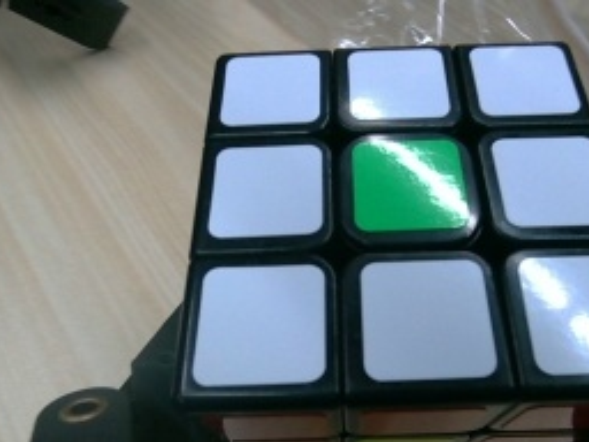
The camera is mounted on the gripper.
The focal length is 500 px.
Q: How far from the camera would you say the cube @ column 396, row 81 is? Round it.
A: 7 centimetres
